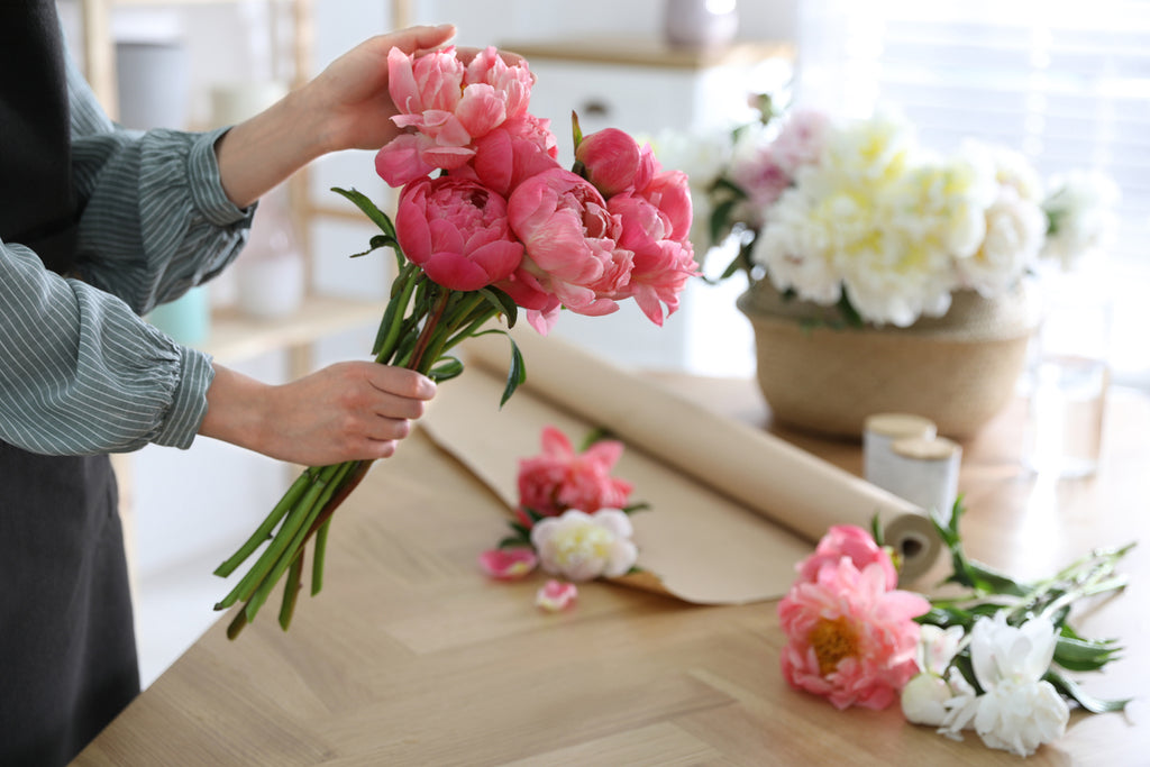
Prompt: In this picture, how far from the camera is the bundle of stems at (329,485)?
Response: I'd say 1.42 m.

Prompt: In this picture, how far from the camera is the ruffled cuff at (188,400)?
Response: I'd say 1.32 m.

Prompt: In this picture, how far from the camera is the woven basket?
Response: I'd say 1.97 m.

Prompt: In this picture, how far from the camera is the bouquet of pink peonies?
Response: I'd say 1.26 m.

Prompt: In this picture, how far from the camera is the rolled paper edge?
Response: I'd say 1.87 m.

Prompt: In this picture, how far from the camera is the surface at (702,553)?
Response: I'd say 1.73 m.

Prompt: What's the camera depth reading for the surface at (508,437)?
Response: Looks like 2.00 m.

